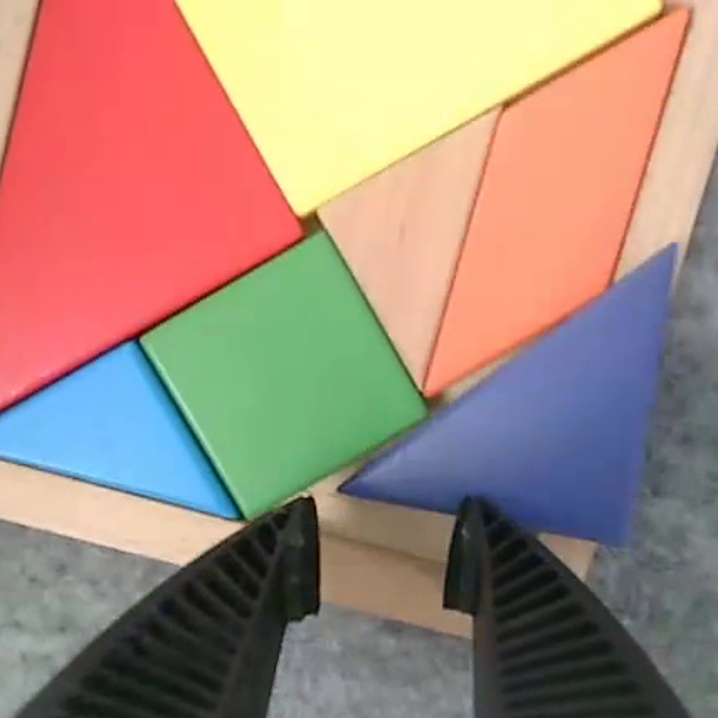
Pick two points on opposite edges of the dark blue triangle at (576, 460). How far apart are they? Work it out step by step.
Actual size ≈ 3.5 cm
Opposite edges: (506, 362), (628, 533)
Size in pixels = √((628 - 506)² + (533 - 362)²) = 210 px
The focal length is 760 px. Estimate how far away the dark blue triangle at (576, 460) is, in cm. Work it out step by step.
Distance from the camera = focal length × actual size / size in pixels = 760 × 3.5 / 210 = 12.7 cm
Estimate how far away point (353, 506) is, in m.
0.134
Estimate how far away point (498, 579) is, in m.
0.105
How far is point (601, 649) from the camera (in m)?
0.092
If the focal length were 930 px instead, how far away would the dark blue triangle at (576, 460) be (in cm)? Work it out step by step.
Distance from the camera = focal length × actual size / size in pixels = 930 × 3.5 / 210 = 15.5 cm
